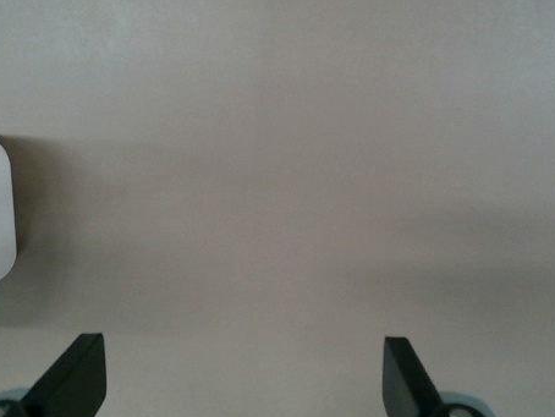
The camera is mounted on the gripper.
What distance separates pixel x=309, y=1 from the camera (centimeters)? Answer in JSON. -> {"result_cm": 53.0}
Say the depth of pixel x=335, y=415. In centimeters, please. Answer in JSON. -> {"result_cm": 65.7}
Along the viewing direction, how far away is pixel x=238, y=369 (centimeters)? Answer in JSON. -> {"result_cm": 64.7}
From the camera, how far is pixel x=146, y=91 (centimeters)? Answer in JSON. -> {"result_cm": 56.3}
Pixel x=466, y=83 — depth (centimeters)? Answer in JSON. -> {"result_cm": 54.5}
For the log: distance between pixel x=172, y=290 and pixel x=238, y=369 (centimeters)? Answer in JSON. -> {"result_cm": 14.0}
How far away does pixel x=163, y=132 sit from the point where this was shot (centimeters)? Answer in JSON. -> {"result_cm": 57.4}
